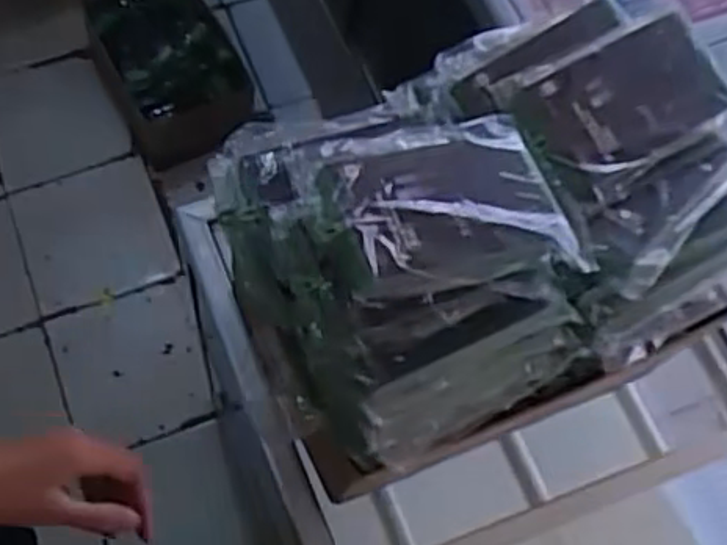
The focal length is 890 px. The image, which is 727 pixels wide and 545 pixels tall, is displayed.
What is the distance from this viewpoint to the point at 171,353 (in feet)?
5.472

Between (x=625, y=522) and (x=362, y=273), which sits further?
(x=625, y=522)

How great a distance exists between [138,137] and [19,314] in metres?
0.422

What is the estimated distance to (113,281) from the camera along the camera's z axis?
5.575ft

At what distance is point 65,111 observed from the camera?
68.97 inches

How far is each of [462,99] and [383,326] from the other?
0.657 feet

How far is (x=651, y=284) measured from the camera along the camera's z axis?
2.123 ft

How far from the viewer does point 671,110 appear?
0.710 metres

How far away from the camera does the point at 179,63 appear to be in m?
1.681

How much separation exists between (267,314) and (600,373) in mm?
257

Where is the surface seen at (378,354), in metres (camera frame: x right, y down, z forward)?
(0.008, 0.054, 0.592)

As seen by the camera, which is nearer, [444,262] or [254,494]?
[444,262]

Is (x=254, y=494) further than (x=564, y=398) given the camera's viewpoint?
Yes

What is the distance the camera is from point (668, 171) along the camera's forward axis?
69.2 cm

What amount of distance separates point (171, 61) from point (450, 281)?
124.2 cm

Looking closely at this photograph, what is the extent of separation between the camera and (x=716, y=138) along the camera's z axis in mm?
710

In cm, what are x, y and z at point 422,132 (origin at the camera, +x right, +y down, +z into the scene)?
(3.9, -10.0, 63.3)

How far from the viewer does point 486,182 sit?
608 millimetres

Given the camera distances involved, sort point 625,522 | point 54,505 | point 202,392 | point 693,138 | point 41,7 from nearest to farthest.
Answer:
1. point 54,505
2. point 693,138
3. point 625,522
4. point 202,392
5. point 41,7

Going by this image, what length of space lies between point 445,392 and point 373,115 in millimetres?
223

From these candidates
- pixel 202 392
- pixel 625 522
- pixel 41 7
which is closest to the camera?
pixel 625 522

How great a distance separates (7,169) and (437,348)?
4.508 ft

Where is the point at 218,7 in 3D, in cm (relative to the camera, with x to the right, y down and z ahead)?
(-32.7, -59.6, 194.0)
